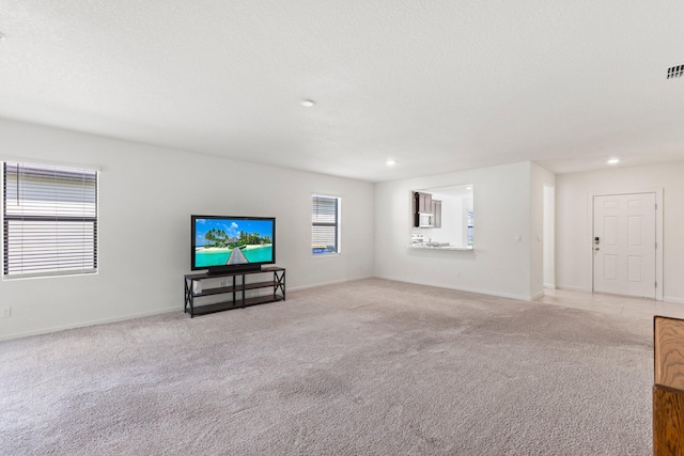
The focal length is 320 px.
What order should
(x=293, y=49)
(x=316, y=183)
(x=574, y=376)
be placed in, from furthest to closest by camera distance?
(x=316, y=183) → (x=574, y=376) → (x=293, y=49)

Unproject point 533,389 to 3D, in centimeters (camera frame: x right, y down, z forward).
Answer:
(145, 122, 242)

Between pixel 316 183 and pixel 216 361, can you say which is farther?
pixel 316 183

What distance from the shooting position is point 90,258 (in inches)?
160

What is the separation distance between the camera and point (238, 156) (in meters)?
5.14

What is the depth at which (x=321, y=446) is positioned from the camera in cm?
179

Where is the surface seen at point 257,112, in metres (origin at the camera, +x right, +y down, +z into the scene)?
(-0.86, -1.16, 3.23)

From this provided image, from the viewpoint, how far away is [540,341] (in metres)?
3.45

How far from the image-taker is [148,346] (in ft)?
10.9

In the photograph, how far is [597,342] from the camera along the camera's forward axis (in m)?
3.42

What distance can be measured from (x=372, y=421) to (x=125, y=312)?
3.83 m

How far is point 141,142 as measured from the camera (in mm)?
4355

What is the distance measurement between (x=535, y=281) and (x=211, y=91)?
5754 mm

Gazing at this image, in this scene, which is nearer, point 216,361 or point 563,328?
point 216,361

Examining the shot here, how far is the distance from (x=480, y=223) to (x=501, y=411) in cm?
438

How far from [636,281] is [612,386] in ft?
14.9

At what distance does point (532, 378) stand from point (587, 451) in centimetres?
86

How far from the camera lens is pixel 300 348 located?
3256 millimetres

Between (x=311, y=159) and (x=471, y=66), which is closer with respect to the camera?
(x=471, y=66)

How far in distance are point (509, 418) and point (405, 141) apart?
3.24 meters

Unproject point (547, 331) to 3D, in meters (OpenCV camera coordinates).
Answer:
(2.43, 1.22, 3.77)

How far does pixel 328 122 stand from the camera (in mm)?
3484

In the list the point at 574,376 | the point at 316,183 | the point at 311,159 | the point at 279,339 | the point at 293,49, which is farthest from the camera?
the point at 316,183
